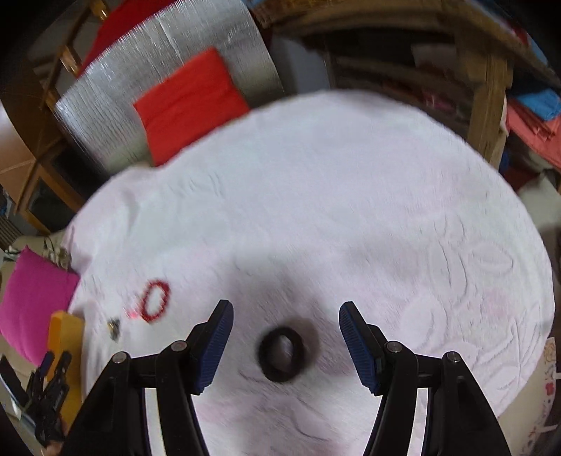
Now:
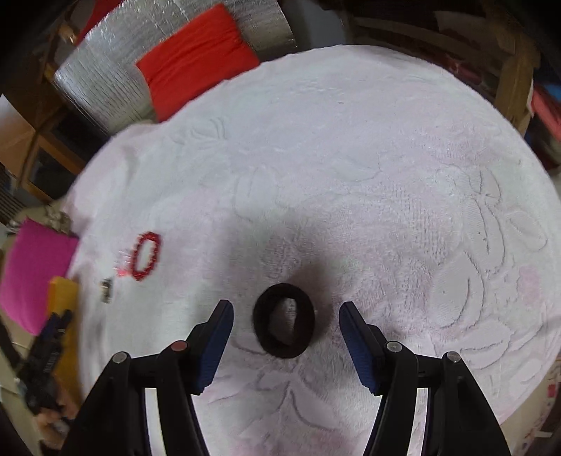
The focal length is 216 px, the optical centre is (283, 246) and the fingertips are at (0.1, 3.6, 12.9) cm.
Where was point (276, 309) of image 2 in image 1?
[273, 345]
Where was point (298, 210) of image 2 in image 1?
[289, 265]
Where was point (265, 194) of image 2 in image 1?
[260, 251]
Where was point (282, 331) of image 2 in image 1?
[279, 362]
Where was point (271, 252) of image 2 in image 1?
[268, 300]
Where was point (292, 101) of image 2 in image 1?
[281, 159]
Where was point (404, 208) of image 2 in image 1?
[376, 258]
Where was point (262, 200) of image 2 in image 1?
[258, 257]
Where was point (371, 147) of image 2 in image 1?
[350, 204]
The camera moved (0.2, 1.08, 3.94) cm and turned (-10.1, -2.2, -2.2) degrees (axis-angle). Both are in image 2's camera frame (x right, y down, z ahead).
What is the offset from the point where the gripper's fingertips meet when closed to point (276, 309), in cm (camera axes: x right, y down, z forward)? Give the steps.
Match in image 1: (273, 345)
Lens distortion: small
Without the rotation = (273, 345) rotated by (10.1, 2.2, 2.2) degrees = (279, 302)
Shift in y = 302 - 309 = -7 px, too small to triangulate
Depth by eye: about 14.4 cm
Right of the camera = (x - centre x) * depth / focal length = (276 - 283) * 14.4 / 216 = -0.5 cm
Down from the camera = (y - centre y) * depth / focal length = (309 - 246) * 14.4 / 216 = 4.2 cm
From the fingertips = (right, down, depth) - fingertips = (-0.5, 4.2, 14.4) - (0.1, 3.6, 12.9) = (-0.6, 0.6, 1.5) cm
Would the fingertips close on that exact spot? maybe
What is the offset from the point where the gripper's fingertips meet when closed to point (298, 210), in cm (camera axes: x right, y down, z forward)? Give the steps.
Match in image 1: (289, 265)
Lens distortion: small
Without the rotation = (289, 265) rotated by (10.1, 2.2, 2.2) degrees = (297, 227)
Shift in y = 227 - 210 = 17 px
Pixels from centre = 227 - 246 = -19 px
Depth = (focal length * move down - pixels from centre * move ahead) / shift = (216 * 1.08 - (-19) * 3.94) / 17 = (233.28 - (-74.86)) / 17 = 308.14 / 17 = 18.1 cm
Right of the camera = (x - centre x) * depth / focal length = (298 - 283) * 18.1 / 216 = 1.3 cm
Down from the camera = (y - centre y) * depth / focal length = (210 - 246) * 18.1 / 216 = -3.0 cm
From the fingertips = (right, down, depth) - fingertips = (1.3, -3.0, 18.1) - (0.1, 3.6, 12.9) = (1.2, -6.6, 5.2) cm
Would the fingertips close on that exact spot? no
